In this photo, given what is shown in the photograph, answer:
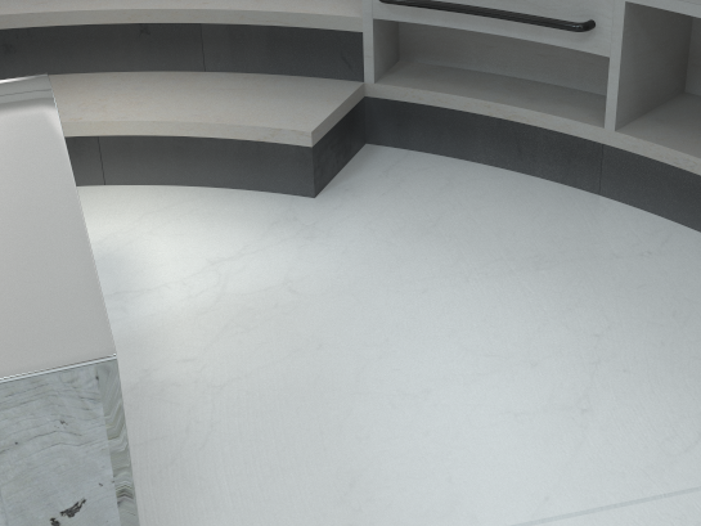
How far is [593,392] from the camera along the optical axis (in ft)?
6.68

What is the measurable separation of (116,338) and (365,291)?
20.2 inches

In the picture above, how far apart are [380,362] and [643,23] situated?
3.41 feet

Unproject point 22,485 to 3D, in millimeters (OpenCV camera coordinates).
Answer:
(-373, 253, 1313)

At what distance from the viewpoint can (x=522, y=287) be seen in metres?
2.36

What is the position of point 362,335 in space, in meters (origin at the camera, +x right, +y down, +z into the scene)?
(0.02, 0.14, 2.22)

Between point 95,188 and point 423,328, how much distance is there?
103 cm

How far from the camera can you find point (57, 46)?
119 inches

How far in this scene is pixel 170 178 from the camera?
9.29ft

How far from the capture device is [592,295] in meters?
2.33

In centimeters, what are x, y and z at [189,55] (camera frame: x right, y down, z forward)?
(-43, -55, 304)

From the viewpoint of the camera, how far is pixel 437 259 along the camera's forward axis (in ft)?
8.13

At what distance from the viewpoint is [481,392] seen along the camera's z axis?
2.05 metres

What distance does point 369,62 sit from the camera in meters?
2.92

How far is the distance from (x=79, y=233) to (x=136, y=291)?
1.04 metres

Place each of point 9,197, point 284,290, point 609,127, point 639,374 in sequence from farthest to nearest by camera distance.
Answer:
point 609,127 > point 284,290 > point 639,374 > point 9,197

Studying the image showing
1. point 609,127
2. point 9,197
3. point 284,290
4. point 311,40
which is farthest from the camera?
point 311,40

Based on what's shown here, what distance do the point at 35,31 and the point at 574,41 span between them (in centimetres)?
141

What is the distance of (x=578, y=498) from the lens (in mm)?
1797

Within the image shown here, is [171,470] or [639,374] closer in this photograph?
[171,470]

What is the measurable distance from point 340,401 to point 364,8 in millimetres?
1203

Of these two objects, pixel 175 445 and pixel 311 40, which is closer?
pixel 175 445

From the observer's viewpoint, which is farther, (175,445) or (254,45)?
(254,45)
